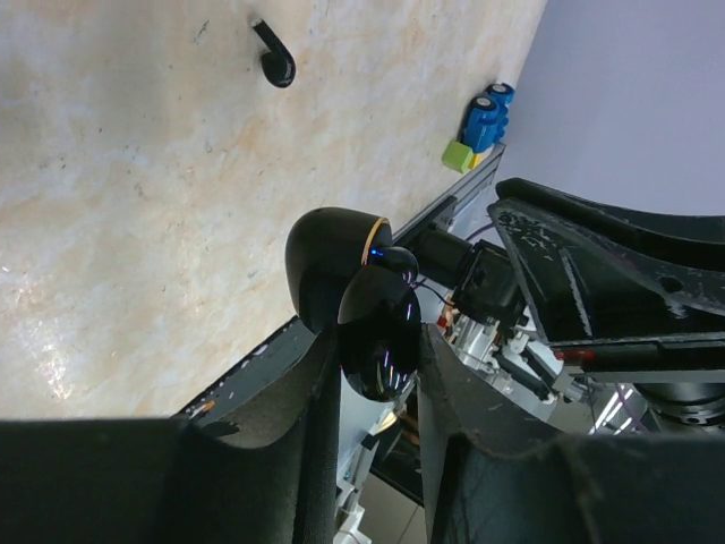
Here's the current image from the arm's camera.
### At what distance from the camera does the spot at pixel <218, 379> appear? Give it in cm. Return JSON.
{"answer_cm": 34.5}

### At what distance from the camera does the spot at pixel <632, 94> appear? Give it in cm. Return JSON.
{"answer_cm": 67.2}

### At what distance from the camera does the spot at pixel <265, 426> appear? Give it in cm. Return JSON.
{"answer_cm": 7.5}

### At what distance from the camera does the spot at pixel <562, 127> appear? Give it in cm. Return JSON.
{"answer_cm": 74.5}

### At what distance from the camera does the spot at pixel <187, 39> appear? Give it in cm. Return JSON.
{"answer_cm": 19.3}

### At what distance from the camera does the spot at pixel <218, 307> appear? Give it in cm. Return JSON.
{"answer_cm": 30.3}

